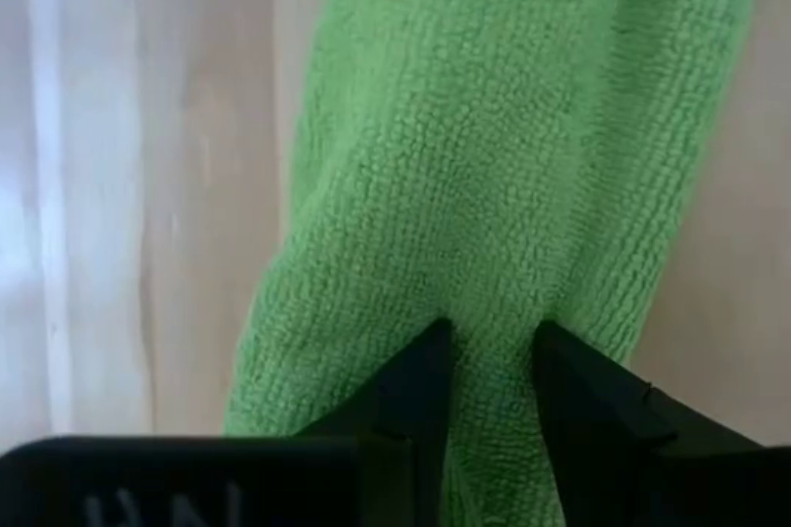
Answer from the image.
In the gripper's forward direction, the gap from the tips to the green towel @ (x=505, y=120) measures 0.9 centimeters.
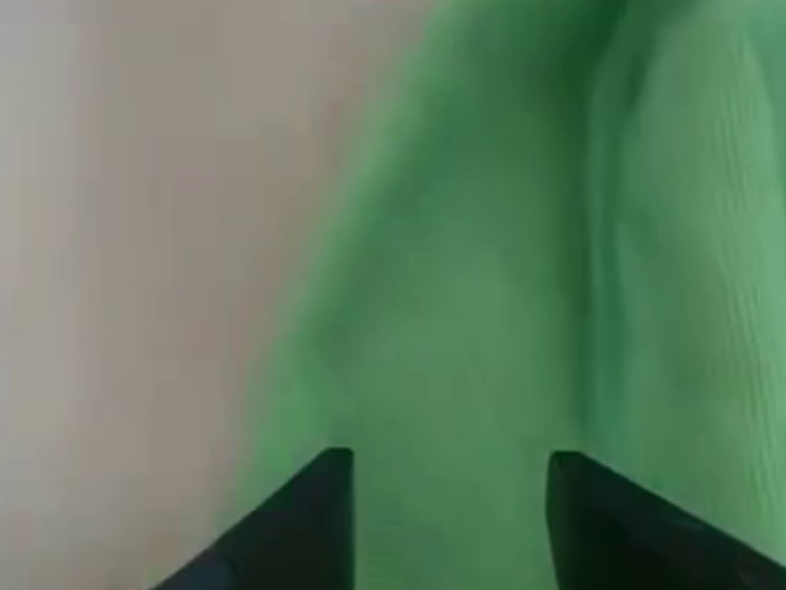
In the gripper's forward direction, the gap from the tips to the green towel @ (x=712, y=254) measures 4.3 centimeters.
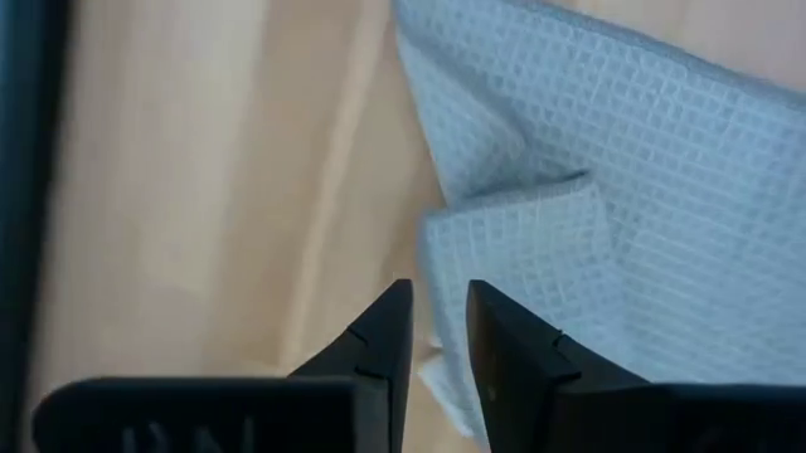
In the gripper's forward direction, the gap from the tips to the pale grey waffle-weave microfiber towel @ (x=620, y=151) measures 9.1 centimeters.
